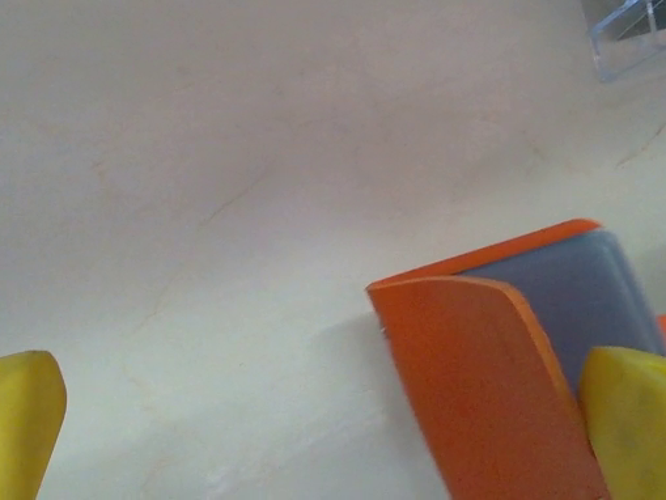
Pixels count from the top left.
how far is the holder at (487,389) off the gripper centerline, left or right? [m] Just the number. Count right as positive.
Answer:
+0.040
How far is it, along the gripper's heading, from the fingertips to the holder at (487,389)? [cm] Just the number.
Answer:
2.0
